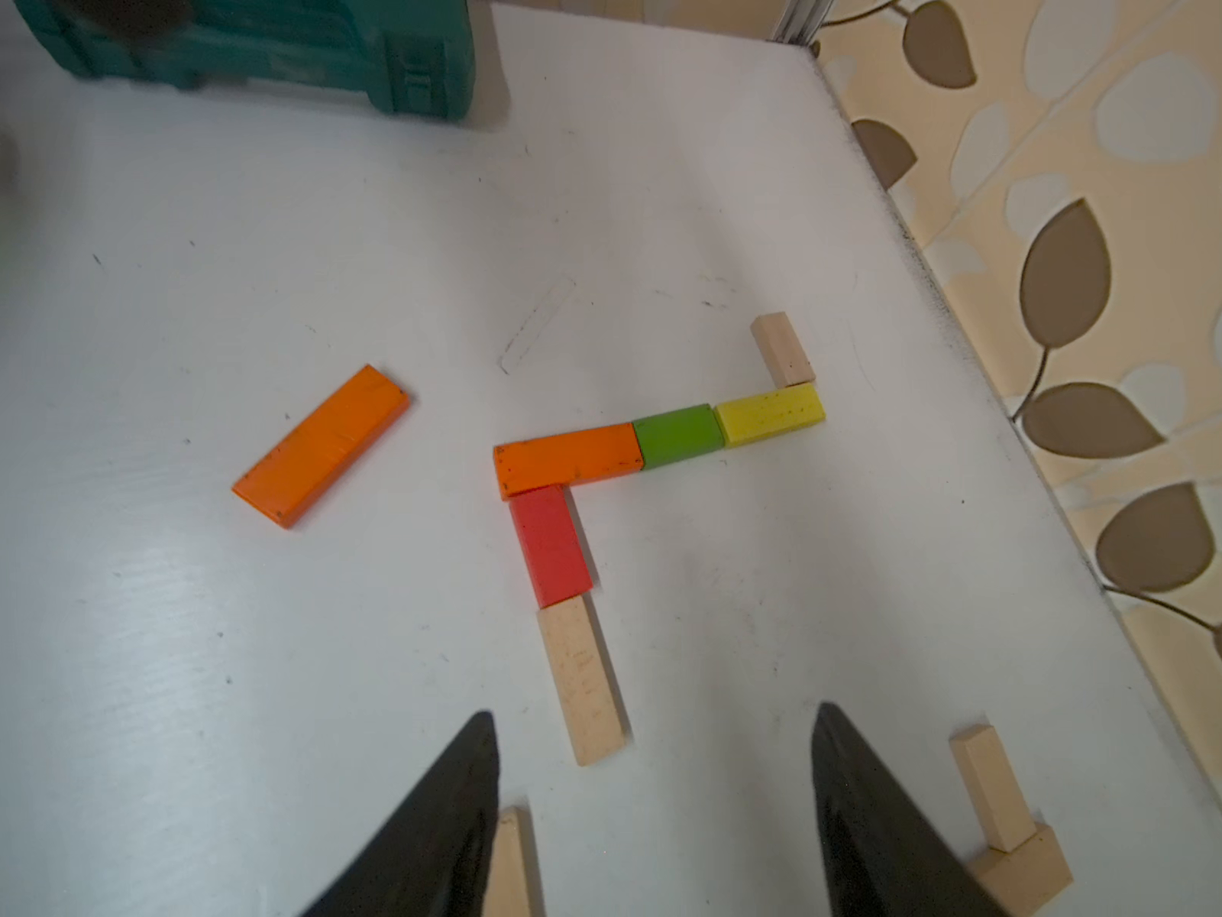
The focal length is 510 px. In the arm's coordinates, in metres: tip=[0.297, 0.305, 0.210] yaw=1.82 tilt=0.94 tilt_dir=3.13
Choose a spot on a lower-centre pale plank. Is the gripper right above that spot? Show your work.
Lower-centre pale plank: at (580, 682)
Going straight down, the gripper lands at: (514, 717)
Gap right in the image ~ 0.031 m
Gap up in the image ~ 0.017 m
Image right, in the arm's axes = (cos(yaw), sin(yaw)) = (cos(1.82), sin(1.82)) = (-0.247, 0.969)
Image up, in the arm's axes = (-sin(yaw), cos(yaw)) = (-0.969, -0.247)
Move = gap right * image right + gap up * image up = 0.031 * (-0.247, 0.969) + 0.017 * (-0.969, -0.247) = (-0.024, 0.026) m
Target = tip + move = (0.297, 0.305) + (-0.024, 0.026) = (0.273, 0.331) m
Length of the move = sqrt((-0.024)**2 + 0.026**2) = 0.035 m
Lined up (within 0.02 m)? 0.035 >= 0.02, so no
